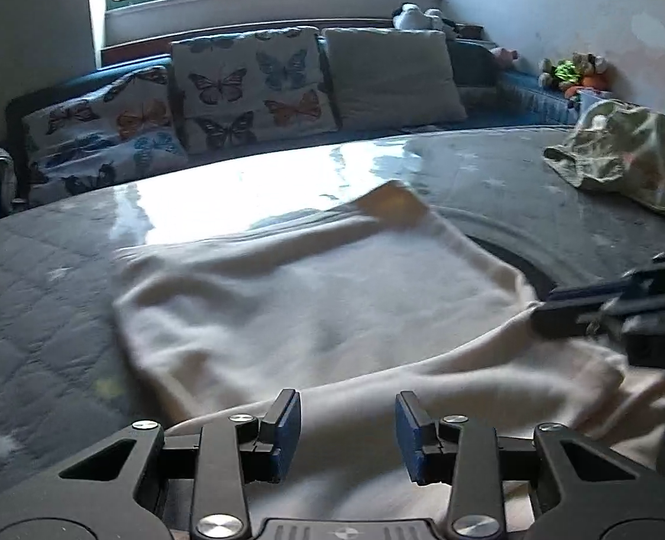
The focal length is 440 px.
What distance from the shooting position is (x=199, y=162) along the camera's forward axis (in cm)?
148.3

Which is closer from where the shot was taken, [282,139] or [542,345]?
[542,345]

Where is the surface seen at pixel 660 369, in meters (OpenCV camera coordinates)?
(0.118, 0.034, 0.123)

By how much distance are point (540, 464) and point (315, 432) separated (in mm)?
122

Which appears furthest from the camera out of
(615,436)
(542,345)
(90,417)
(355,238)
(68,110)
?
(68,110)

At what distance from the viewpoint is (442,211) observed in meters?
0.41

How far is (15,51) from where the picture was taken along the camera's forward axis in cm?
130.1

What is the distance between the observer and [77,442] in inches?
7.65

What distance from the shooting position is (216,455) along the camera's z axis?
83 millimetres

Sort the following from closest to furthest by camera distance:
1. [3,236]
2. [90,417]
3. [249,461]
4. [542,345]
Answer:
[249,461] → [90,417] → [542,345] → [3,236]

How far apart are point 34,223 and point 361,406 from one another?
1.427ft

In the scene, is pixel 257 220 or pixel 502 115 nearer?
pixel 257 220

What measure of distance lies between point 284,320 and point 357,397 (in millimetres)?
89

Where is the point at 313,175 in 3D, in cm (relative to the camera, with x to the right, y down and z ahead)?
(-2.1, -10.4, 47.6)

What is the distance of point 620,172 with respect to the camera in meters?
0.44

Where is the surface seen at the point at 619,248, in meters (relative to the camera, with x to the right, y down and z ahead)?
(0.268, -0.024, 0.350)

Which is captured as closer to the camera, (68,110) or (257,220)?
(257,220)

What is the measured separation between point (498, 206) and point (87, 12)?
6.018 feet

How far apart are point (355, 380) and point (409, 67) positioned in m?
1.86

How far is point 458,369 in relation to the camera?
0.724 feet

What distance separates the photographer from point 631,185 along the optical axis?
1.443 ft

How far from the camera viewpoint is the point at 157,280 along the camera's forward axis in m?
0.28

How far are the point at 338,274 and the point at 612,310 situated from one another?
0.20m
